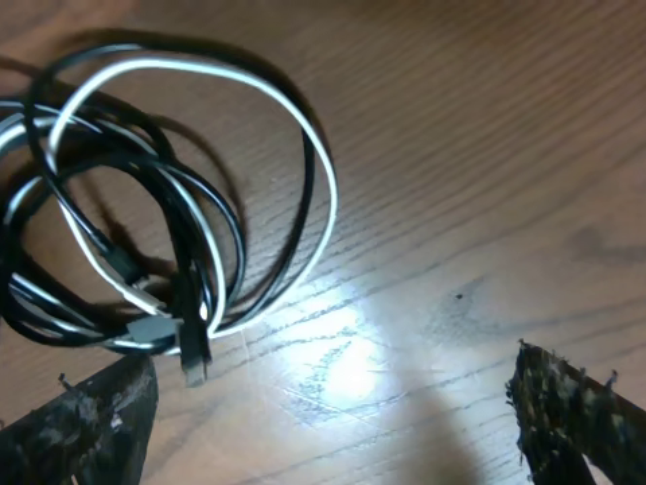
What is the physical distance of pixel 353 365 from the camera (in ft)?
0.786

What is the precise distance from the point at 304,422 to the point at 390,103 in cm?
18.1

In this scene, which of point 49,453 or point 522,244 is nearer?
point 49,453

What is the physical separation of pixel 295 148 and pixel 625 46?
5.95 inches

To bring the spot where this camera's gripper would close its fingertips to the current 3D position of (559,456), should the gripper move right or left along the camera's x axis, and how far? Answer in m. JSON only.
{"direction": "right", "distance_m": 0.039}

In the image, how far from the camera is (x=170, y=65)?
18.6 cm

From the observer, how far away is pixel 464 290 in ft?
0.738

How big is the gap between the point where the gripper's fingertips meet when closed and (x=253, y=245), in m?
0.130

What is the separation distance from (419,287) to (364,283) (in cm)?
2.9

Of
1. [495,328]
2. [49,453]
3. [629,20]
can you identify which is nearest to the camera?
[49,453]

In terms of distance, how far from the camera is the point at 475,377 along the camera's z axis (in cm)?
24.3

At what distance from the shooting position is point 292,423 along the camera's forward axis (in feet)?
0.829

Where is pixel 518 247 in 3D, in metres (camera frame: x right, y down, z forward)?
(0.098, 0.002, 0.218)

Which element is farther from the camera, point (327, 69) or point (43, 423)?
point (327, 69)

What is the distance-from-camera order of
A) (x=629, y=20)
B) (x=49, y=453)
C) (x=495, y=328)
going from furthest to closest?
(x=495, y=328), (x=629, y=20), (x=49, y=453)

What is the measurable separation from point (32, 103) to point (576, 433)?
0.219 metres

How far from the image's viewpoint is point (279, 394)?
0.807 feet

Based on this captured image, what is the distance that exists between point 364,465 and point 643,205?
0.209m

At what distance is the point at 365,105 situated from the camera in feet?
0.638

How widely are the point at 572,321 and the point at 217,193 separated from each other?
7.71 inches

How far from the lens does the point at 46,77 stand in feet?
0.609

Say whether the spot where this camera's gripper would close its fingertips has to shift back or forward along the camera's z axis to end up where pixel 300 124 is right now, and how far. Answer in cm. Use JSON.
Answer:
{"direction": "forward", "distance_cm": 9.7}

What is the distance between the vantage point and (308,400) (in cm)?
24.7

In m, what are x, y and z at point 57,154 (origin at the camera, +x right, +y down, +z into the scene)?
(-0.119, -0.039, 0.195)

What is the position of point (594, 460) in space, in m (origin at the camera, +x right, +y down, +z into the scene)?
(0.040, 0.032, 0.063)

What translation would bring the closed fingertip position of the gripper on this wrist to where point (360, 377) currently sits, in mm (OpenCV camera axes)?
(20, 41, 148)
